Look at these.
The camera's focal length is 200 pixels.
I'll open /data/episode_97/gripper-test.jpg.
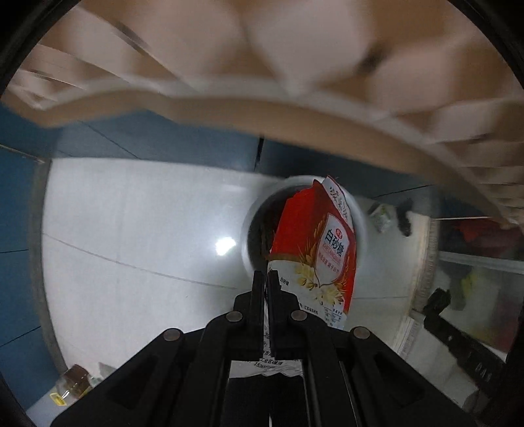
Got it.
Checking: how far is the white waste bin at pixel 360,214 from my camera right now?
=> Roughly 15.5 in.
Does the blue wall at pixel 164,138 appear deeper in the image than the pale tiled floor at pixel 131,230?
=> No.
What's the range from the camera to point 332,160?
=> That's 13.6 in.
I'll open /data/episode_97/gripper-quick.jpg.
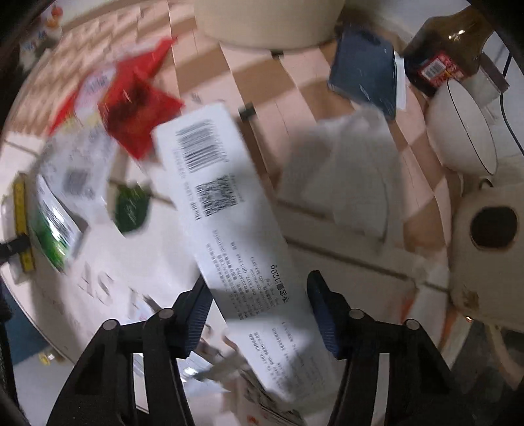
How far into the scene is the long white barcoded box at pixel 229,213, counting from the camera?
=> It's 3.8 in away.
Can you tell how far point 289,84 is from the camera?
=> Close to 5.5 in.
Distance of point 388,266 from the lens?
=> Close to 5.3 in.
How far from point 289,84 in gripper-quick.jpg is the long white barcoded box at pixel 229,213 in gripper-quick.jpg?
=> They're about 5.0 in apart.
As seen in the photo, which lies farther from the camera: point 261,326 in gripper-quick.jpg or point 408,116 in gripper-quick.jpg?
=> Point 408,116 in gripper-quick.jpg is further away.
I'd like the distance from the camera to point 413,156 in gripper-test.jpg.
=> Close to 5.8 in.
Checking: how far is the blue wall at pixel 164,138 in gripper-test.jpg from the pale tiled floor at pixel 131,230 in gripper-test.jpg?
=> They're about 17.5 in apart.
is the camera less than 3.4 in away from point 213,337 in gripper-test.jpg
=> Yes.
